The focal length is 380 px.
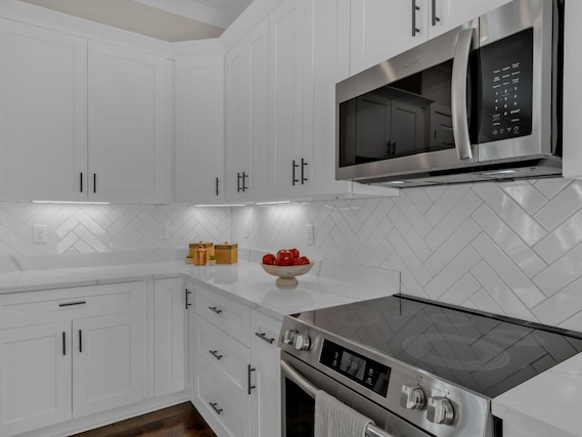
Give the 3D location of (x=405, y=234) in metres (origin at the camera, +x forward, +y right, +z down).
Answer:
(1.76, 0.53, 0.08)

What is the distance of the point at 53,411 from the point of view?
2.13 m

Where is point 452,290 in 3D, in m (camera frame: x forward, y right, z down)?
(1.56, 0.66, 0.29)

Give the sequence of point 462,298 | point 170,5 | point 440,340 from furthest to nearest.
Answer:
point 170,5, point 462,298, point 440,340

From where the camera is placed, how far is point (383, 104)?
1356 mm

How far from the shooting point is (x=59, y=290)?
2.15 meters

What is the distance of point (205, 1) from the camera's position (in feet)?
10.00

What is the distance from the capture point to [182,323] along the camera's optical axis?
2.53 m

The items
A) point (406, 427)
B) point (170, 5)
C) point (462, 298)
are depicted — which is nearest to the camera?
point (406, 427)

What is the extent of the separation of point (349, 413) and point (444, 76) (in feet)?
3.30

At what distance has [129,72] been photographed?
2628 mm

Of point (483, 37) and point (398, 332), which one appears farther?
point (398, 332)

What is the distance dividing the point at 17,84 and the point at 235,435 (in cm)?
232

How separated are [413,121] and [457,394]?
81 cm

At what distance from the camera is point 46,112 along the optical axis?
92.6 inches

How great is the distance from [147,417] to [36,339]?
33.1 inches

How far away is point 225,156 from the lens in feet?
9.02

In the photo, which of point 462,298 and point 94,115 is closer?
point 462,298

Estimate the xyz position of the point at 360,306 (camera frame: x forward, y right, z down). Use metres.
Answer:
(1.56, 0.28, 0.36)

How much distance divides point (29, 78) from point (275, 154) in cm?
157

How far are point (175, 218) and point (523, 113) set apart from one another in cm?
265

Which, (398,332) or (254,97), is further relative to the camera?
(254,97)

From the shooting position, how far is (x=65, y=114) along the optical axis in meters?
2.41
